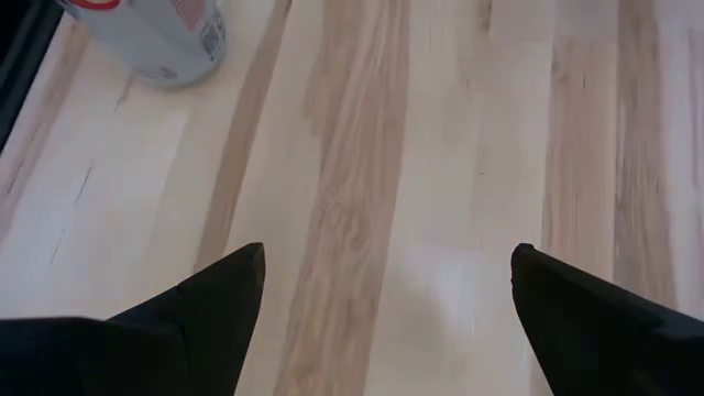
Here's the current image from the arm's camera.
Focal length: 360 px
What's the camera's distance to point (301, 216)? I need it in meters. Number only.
0.203

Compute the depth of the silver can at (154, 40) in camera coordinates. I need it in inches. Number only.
6.9

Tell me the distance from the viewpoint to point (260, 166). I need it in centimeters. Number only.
21.0

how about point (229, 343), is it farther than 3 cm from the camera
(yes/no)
Yes.

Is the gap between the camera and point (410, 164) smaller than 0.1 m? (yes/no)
No.

